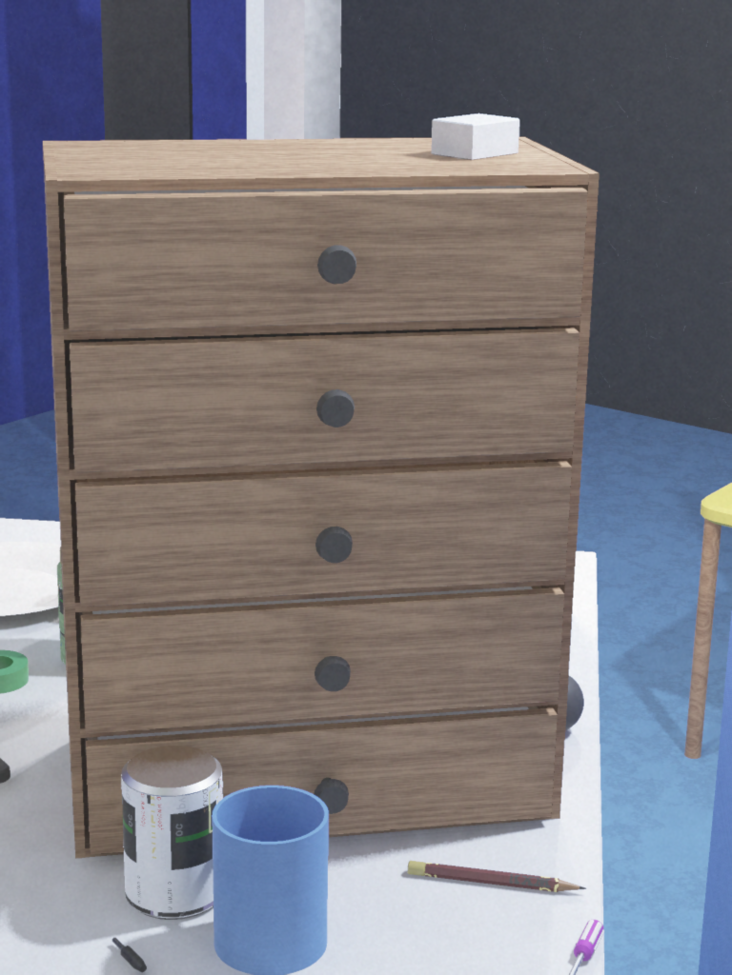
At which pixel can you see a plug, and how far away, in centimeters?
(131, 956), 121.7 centimeters

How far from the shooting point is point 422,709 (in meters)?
1.36

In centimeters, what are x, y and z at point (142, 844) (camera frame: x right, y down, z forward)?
(-16.3, 26.1, 125.6)

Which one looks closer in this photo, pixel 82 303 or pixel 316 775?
pixel 82 303

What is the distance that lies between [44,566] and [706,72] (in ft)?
10.24

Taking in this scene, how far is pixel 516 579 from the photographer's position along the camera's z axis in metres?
1.33

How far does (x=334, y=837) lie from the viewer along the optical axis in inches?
54.76

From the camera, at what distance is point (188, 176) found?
1.21 meters

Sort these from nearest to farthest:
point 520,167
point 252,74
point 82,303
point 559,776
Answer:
point 82,303 < point 520,167 < point 559,776 < point 252,74

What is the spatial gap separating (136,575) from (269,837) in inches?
8.52

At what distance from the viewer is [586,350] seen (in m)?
1.30

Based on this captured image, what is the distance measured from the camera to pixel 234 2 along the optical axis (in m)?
5.10

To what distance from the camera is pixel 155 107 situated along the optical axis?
3897 millimetres

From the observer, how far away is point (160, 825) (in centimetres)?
124.5

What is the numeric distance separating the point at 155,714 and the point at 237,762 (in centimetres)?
7.8

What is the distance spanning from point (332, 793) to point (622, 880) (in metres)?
1.35

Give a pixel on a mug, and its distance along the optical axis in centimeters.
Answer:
(270, 880), 118.6 centimeters

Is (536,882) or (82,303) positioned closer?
(82,303)

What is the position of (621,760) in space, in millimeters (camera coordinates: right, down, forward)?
(436, 465, 2931)
